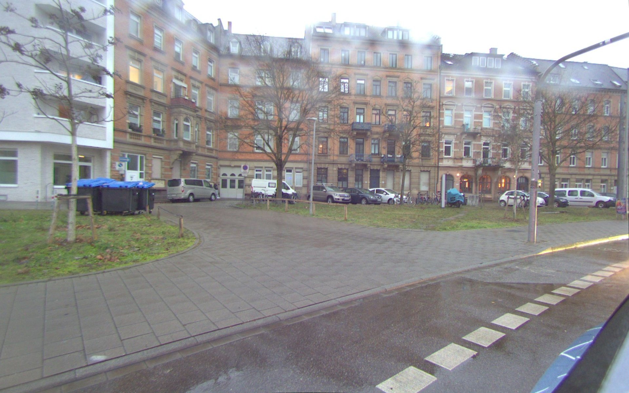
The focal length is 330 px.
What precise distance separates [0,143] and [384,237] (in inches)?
1006

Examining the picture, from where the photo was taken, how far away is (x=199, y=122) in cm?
3381

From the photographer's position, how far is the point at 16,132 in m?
20.7

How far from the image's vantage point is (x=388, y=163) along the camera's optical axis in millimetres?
38172

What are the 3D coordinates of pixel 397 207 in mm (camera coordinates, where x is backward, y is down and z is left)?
(-22473, 976, -6038)

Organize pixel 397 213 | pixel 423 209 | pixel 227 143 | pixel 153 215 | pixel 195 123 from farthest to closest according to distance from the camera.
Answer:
pixel 227 143 > pixel 195 123 > pixel 423 209 > pixel 397 213 > pixel 153 215

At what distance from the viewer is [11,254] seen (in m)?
6.14

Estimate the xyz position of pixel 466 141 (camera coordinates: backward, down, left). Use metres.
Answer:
(-40.21, -6.10, -19.29)

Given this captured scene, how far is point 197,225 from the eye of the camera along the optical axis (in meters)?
11.6

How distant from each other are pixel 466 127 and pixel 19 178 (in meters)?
42.8

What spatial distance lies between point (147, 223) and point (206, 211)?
22.3 ft

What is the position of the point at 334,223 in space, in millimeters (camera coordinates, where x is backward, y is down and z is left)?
(-12353, 1115, -912)

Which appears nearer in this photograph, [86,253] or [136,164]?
[86,253]

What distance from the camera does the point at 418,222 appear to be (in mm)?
13654

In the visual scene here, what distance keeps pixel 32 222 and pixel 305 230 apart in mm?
8106

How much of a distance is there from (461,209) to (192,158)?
2513 cm

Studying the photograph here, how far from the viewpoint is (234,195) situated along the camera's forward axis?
37470mm

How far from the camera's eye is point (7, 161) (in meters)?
22.6

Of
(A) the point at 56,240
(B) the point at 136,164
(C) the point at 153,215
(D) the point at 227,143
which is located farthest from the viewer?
(D) the point at 227,143

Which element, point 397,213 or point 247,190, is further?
point 247,190

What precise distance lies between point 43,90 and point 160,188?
24998 millimetres

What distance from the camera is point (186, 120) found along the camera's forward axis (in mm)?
31548

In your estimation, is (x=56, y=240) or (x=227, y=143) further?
(x=227, y=143)
